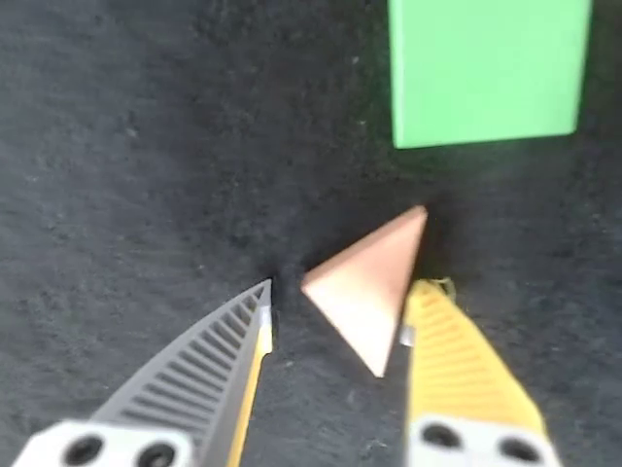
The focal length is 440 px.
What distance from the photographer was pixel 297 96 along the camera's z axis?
9.7 centimetres

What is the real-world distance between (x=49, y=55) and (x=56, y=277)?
58mm

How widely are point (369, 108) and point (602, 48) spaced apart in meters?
0.05

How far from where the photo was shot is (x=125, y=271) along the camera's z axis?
0.389 ft

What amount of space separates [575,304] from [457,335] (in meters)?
0.03

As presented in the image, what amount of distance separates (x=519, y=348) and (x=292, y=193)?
7.1 cm

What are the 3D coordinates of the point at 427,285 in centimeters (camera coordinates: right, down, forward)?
(3.1, 1.4, 10.8)

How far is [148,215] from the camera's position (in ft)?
0.37

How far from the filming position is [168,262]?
4.57 inches

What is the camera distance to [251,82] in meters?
0.10

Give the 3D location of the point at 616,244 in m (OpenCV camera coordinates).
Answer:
(0.073, 0.004, 0.102)

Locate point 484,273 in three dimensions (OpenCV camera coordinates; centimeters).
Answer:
(4.5, 1.1, 10.8)

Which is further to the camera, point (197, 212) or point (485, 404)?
point (197, 212)

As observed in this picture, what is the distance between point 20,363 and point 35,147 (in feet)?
0.23

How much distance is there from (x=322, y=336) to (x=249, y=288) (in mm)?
24

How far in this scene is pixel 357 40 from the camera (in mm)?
91

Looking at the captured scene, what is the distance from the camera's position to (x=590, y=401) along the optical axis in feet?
0.39

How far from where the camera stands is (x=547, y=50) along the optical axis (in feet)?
0.28

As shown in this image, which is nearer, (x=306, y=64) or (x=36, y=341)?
(x=306, y=64)

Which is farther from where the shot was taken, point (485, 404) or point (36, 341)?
point (36, 341)

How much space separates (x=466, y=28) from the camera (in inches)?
3.31
